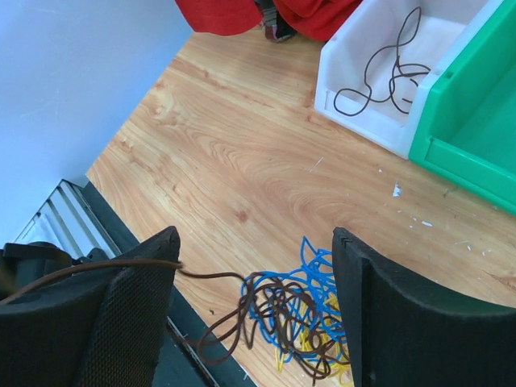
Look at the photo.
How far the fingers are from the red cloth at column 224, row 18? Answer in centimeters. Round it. roughly 27 centimetres
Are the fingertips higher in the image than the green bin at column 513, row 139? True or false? false
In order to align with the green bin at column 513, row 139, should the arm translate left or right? right
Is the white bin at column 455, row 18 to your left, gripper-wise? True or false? false
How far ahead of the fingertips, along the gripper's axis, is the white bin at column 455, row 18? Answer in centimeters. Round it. roughly 30 centimetres
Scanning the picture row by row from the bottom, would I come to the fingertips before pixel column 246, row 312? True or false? false
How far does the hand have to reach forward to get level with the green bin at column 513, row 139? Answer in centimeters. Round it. roughly 15 centimetres
